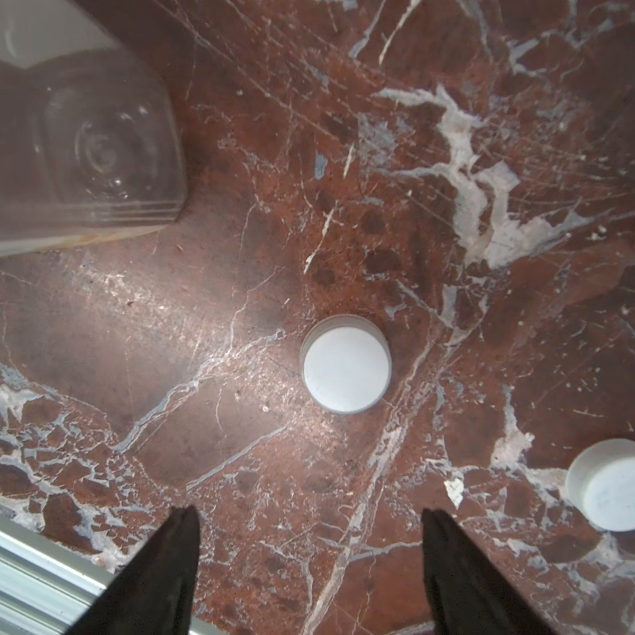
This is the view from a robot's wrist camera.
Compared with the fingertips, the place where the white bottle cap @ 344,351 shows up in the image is higher.
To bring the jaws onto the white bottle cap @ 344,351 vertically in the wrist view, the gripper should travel 0.008 meters up.
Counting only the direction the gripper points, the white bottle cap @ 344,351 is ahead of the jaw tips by 0.069 meters.
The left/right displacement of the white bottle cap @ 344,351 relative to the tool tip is 0.015 meters to the right.
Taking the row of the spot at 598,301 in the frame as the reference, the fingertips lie below it.
